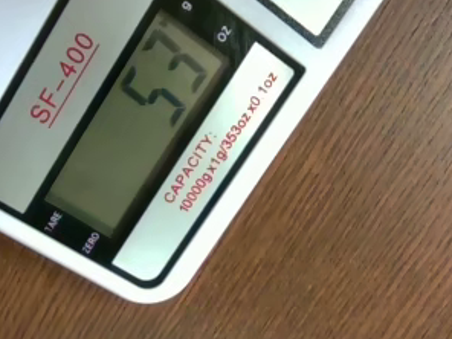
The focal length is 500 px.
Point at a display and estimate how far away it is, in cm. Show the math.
Position in the image: (167, 81)
Opposite edges: (81, 220), (195, 36)
Span in the image = √((195 - 81)² + (220 - 36)²) = 216 px
Physical span ≈ 5.2 cm
Distance = focal length · physical span / span in the image = 500 · 5.2 / 216 = 12.0 cm
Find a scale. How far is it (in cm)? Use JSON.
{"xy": [83, 95], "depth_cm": 11.5}
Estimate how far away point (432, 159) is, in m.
0.142
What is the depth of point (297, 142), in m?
0.139
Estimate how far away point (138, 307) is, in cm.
14.8
